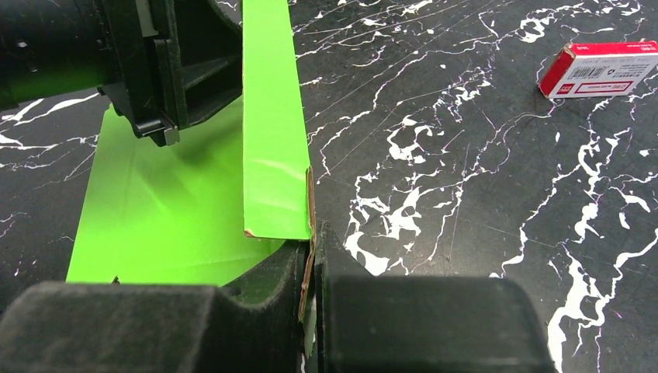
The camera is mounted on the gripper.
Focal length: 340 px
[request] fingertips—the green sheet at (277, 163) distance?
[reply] about 4.1 centimetres
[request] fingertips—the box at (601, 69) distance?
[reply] about 24.9 centimetres
